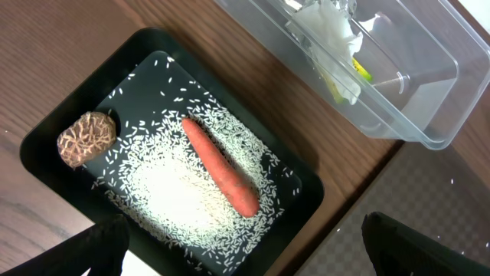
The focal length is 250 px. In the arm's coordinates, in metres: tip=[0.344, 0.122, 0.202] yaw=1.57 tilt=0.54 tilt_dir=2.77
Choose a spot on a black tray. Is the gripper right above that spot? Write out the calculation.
Black tray: at (69, 181)
Spot straight below the gripper: (209, 174)
Offset right in the picture ≈ -0.149 m
Offset up in the picture ≈ -0.008 m
Picture right, in the arm's axes = (cos(yaw), sin(yaw)) = (cos(1.57), sin(1.57)) = (0.001, 1.000)
Picture up, in the arm's axes = (-sin(yaw), cos(yaw)) = (-1.000, 0.001)
Move = offset right * picture right + offset up * picture up = -0.149 * (0.001, 1.000) + (-0.008) * (-1.000, 0.001) = (0.008, -0.149) m
Goal = tip + move = (0.344, 0.122) + (0.008, -0.149) = (0.352, -0.027) m
Length of the move = sqrt(0.008^2 + (-0.149)^2) = 0.149 m
Lined up (within 0.02 m)? 0.149 >= 0.02, so no
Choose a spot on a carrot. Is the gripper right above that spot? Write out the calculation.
Carrot: at (233, 186)
Spot straight below the gripper: (209, 174)
Offset right in the picture ≈ 0.027 m
Offset up in the picture ≈ -0.013 m
Picture right, in the arm's axes = (cos(yaw), sin(yaw)) = (cos(1.57), sin(1.57)) = (0.001, 1.000)
Picture up, in the arm's axes = (-sin(yaw), cos(yaw)) = (-1.000, 0.001)
Move = offset right * picture right + offset up * picture up = 0.027 * (0.001, 1.000) + (-0.013) * (-1.000, 0.001) = (0.013, 0.027) m
Goal = tip + move = (0.344, 0.122) + (0.013, 0.027) = (0.357, 0.149) m
Length of the move = sqrt(0.013^2 + 0.027^2) = 0.030 m
Lined up (within 0.02 m)? 0.030 >= 0.02, so no
